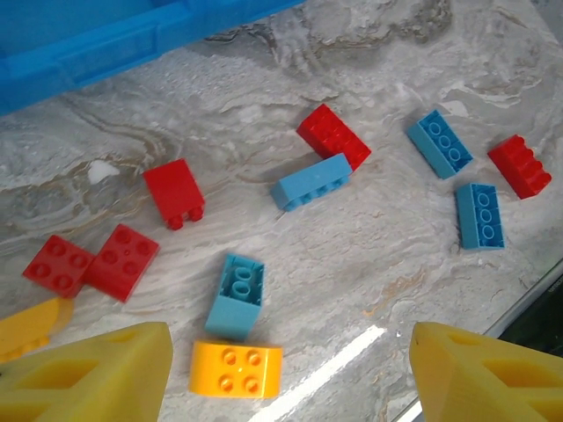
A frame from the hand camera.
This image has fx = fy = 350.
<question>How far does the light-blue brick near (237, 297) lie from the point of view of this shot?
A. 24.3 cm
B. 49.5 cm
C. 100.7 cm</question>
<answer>A</answer>
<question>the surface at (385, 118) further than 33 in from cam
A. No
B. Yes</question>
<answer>A</answer>
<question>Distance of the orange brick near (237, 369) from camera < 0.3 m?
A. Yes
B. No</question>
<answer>A</answer>
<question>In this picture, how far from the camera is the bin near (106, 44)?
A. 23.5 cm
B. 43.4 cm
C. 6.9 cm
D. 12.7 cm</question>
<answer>A</answer>
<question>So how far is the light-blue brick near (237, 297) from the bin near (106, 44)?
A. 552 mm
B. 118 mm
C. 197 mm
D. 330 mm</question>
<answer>C</answer>
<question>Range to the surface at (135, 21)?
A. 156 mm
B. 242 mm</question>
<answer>B</answer>
